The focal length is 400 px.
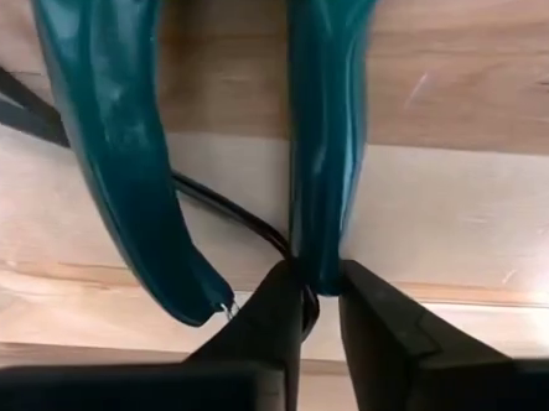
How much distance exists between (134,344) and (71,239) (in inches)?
2.28

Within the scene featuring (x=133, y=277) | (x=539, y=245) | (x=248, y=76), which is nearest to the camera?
(x=248, y=76)

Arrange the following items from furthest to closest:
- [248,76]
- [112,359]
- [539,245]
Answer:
[112,359] → [539,245] → [248,76]

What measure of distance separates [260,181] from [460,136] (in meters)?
0.05

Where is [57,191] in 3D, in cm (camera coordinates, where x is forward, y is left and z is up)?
(10.4, 5.5, 0.4)

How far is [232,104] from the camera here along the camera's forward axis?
0.09m

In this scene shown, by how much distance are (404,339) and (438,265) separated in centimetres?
5.7

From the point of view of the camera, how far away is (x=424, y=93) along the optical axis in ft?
0.26

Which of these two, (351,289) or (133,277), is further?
(133,277)

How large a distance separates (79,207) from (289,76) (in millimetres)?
67

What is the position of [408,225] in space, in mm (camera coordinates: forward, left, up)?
(104, -35, -5)

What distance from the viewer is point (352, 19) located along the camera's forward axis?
0.07m

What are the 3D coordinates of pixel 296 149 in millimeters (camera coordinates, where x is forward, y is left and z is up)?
(87, -5, 12)

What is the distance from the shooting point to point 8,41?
3.10 inches

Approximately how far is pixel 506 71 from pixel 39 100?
9.5 centimetres

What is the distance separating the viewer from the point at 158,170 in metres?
0.08

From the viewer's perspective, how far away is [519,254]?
0.353 ft

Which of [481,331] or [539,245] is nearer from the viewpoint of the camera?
[539,245]

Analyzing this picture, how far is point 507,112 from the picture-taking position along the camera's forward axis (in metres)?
0.08

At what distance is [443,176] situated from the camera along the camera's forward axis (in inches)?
3.63

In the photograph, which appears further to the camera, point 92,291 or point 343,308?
point 92,291

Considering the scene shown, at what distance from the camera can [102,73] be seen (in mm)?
71

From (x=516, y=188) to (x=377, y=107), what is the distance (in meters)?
0.04
